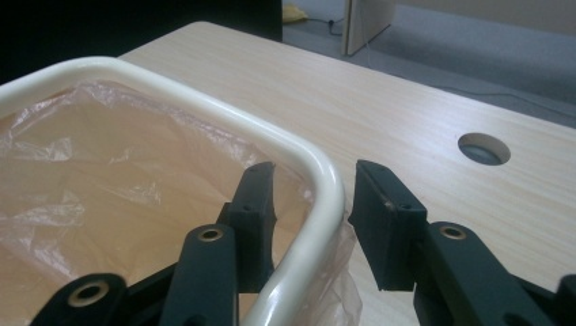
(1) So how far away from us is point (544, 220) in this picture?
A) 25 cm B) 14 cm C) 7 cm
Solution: A
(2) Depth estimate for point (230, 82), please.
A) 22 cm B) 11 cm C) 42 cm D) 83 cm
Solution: C
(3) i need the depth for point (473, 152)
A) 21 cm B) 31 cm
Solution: B
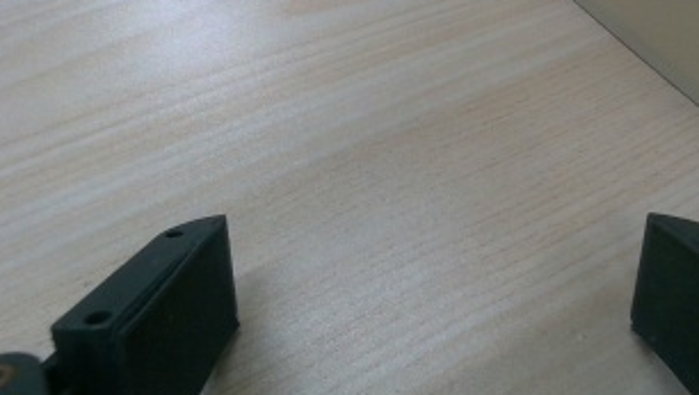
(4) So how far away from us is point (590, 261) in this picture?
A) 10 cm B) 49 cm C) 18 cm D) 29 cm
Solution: A
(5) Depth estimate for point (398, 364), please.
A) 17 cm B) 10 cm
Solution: B
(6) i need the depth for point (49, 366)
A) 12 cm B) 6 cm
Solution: B
